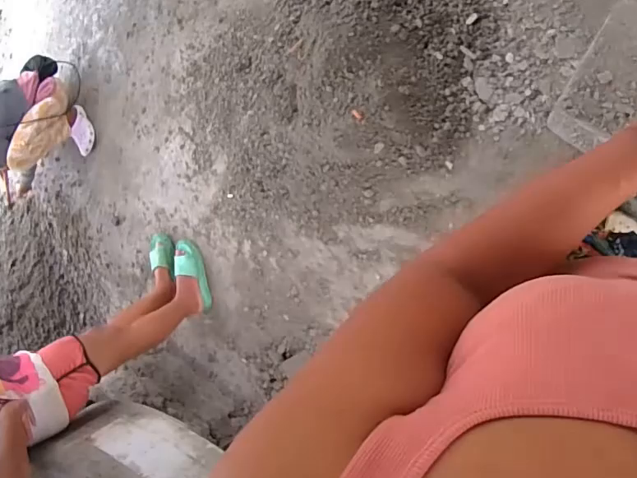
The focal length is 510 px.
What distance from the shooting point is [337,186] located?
4.685ft

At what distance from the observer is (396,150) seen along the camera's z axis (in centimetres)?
134.3

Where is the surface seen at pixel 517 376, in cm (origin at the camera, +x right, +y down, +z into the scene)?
(9.5, 6.8, 22.7)

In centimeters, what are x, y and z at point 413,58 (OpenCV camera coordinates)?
(23.7, -48.7, 129.0)

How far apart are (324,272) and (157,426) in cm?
66.3

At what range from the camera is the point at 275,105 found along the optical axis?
4.961ft

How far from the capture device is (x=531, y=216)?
0.375 meters

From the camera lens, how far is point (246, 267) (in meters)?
1.668

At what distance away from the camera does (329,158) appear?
141.3 centimetres

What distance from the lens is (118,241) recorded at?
1947mm

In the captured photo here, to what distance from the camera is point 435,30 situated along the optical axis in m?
1.279

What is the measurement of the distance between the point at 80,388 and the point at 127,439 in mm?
194

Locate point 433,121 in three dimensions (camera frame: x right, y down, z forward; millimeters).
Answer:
(299, -314, 1302)

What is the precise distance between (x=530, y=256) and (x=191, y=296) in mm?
1484

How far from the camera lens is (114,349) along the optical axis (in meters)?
1.326

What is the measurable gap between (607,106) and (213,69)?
4.716 feet

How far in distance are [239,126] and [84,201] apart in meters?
0.919
